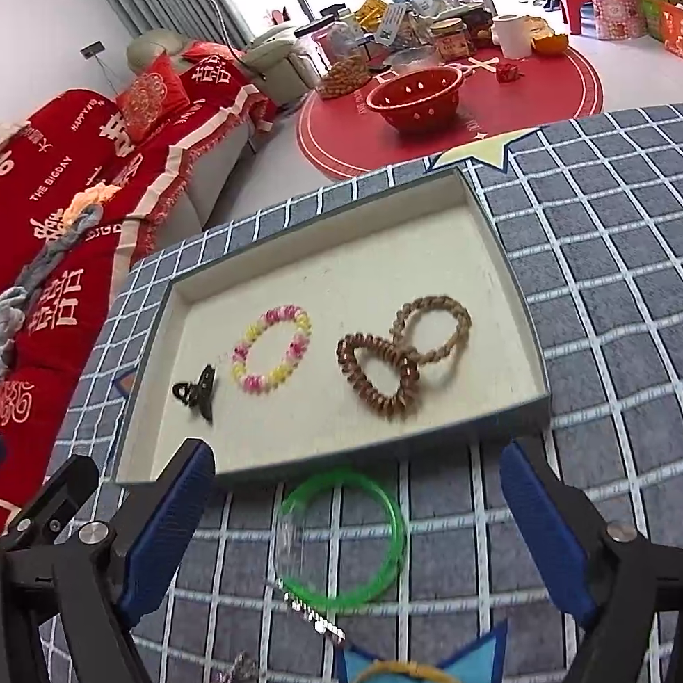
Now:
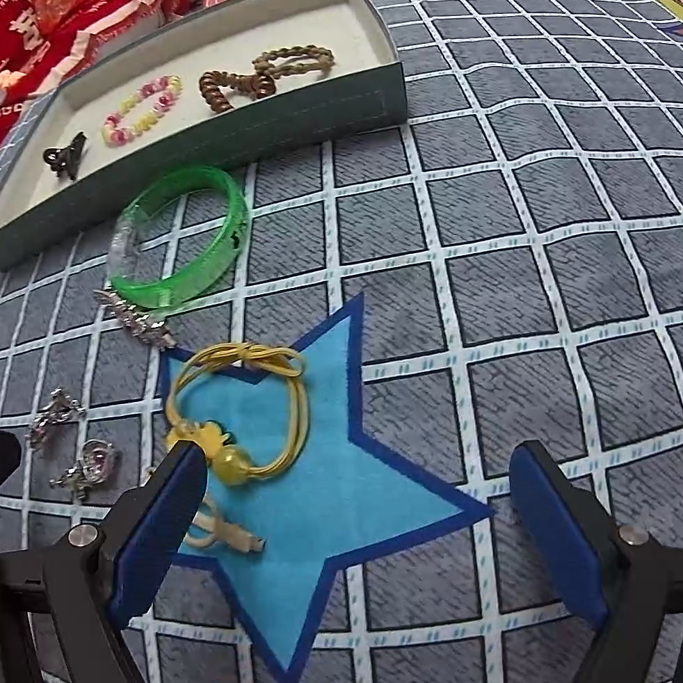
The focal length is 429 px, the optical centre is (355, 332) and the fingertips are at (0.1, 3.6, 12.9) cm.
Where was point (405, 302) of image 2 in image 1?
[539, 629]
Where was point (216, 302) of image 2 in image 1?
[384, 612]
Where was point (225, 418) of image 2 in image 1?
out of view
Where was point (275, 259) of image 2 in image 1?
[433, 580]
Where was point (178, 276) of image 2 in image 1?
[350, 596]
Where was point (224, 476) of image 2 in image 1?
out of view
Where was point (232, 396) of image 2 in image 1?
out of view
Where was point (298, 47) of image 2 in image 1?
[430, 297]
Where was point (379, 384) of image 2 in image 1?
out of view
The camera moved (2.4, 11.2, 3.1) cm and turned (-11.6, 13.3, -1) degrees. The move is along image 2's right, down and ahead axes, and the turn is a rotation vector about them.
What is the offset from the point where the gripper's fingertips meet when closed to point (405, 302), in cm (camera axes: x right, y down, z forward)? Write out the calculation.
Match in image 1: (539, 629)
Lens distortion: too large to triangulate
Estimated depth ≈ 15.3 cm
Right of the camera = (x - centre x) × depth / focal length = (405 - 355) × 15.3 / 429 = 1.8 cm
Down from the camera = (y - centre y) × depth / focal length = (302 - 332) × 15.3 / 429 = -1.1 cm
From the fingertips = (right, down, depth) - fingertips = (1.8, -1.1, 15.3) - (0.1, 3.6, 12.9) = (1.7, -4.7, 2.4) cm
Between the fingers? no
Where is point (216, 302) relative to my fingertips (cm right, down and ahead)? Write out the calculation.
Match in image 1: (384, 612)
Lens distortion: too large to triangulate
Estimated depth ≈ 16.9 cm
Right of the camera ≈ -5.7 cm
Down from the camera ≈ -1.3 cm
From the fingertips = (right, down, depth) - fingertips = (-5.7, -1.3, 16.9) - (0.1, 3.6, 12.9) = (-5.8, -4.9, 4.0) cm
Between the fingers? no
